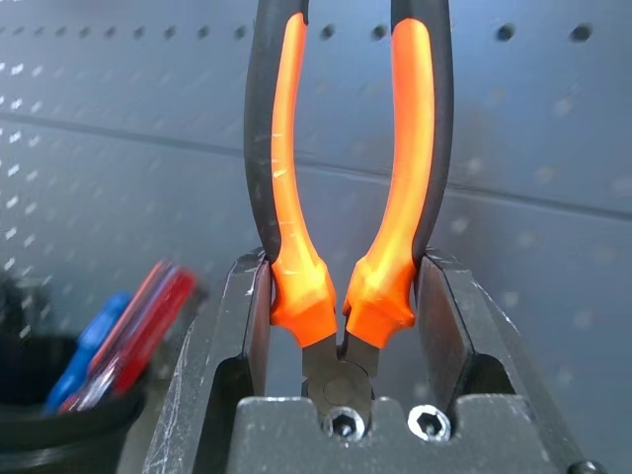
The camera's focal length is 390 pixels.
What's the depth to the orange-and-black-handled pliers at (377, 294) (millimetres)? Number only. 124
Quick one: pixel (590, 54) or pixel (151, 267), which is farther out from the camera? pixel (151, 267)
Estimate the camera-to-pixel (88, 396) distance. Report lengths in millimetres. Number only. 186
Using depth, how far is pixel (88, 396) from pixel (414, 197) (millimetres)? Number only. 177
